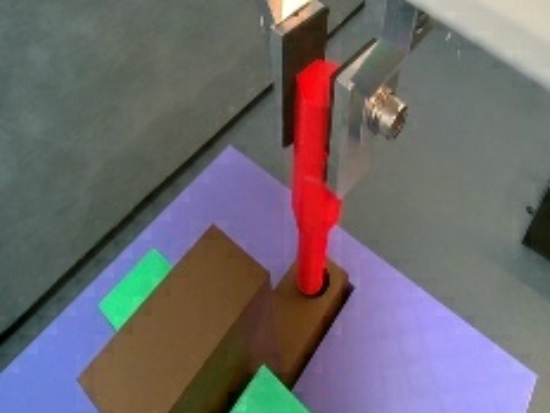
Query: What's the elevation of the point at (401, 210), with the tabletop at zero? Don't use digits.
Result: zero millimetres
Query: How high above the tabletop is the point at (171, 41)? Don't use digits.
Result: sixty-six millimetres
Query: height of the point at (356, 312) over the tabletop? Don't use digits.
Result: fifty-four millimetres
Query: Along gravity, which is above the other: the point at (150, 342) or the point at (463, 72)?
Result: the point at (150, 342)
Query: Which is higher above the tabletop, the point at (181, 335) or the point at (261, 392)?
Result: the point at (181, 335)
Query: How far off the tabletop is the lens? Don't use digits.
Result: two hundred forty millimetres
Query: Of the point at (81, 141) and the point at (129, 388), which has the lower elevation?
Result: the point at (81, 141)
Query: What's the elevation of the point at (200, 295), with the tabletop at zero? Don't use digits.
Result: one hundred thirty-three millimetres
